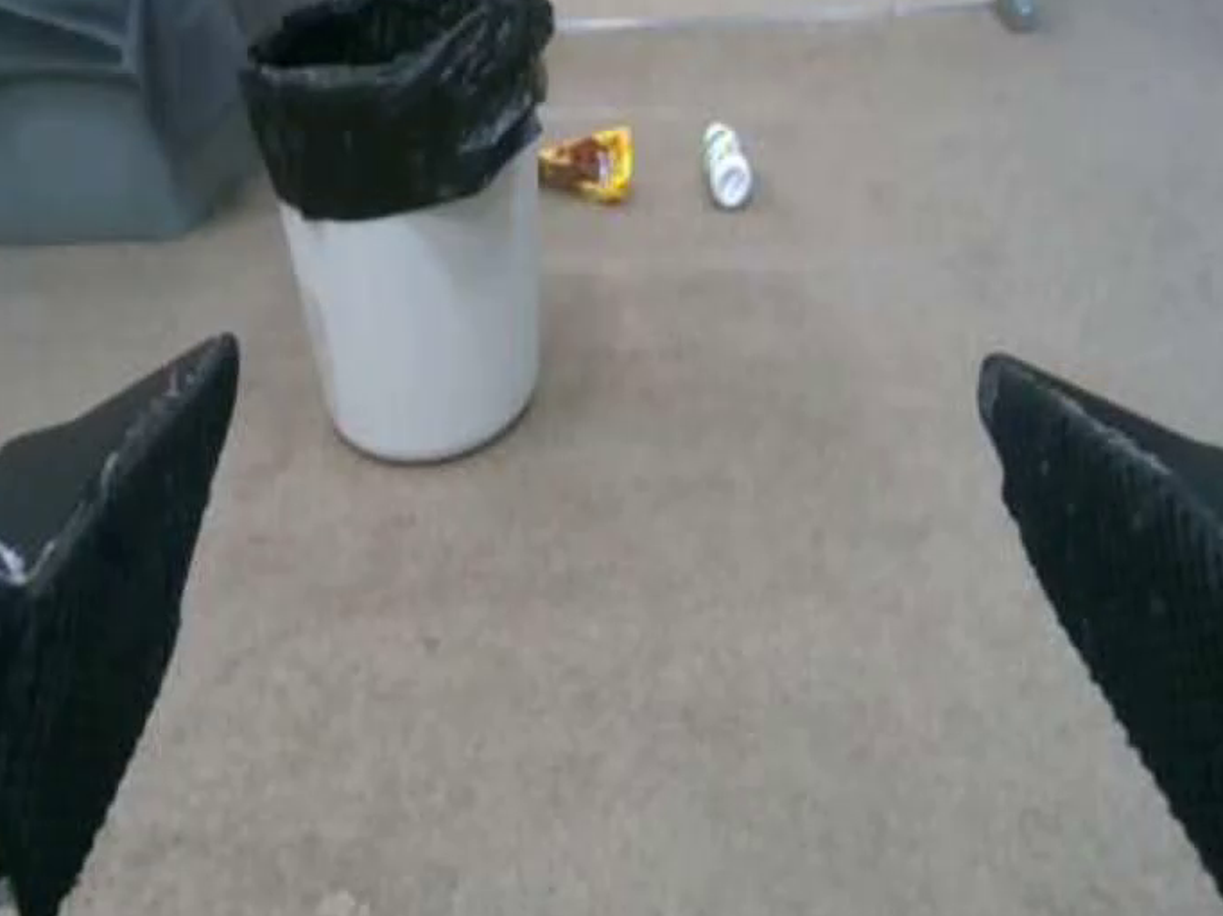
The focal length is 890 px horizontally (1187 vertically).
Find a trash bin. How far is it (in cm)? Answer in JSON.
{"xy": [395, 94], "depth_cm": 59.8}
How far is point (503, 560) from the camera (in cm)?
64.0
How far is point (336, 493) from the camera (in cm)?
71.4
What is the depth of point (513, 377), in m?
0.743
